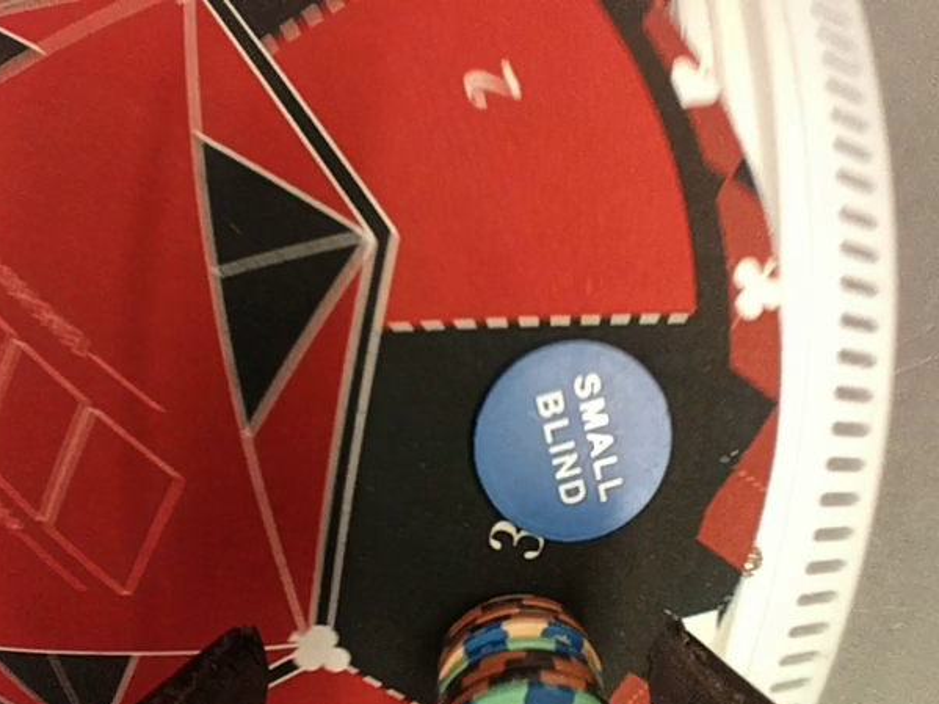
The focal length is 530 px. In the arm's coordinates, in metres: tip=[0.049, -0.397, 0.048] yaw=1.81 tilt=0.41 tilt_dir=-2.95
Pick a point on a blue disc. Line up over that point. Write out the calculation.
Blue disc: pixel (571, 442)
Going straight down, the gripper lands at: (455, 591)
Offset right in the picture ≈ 0.027 m
Offset up in the picture ≈ 0.039 m
Picture right, in the arm's axes = (cos(yaw), sin(yaw)) = (cos(1.81), sin(1.81)) = (-0.237, 0.972)
Picture up, in the arm's axes = (-sin(yaw), cos(yaw)) = (-0.972, -0.237)
Move = offset right × picture right + offset up × picture up = 0.027 × (-0.237, 0.972) + 0.039 × (-0.972, -0.237) = (-0.044, 0.017) m
Goal = tip + move = (0.049, -0.397) + (-0.044, 0.017) = (0.005, -0.380) m
Distance to move = √((-0.044)² + 0.017²) = 0.047 m
Lined up before moving (within 0.02 m)? 0.047 ≥ 0.02, so no
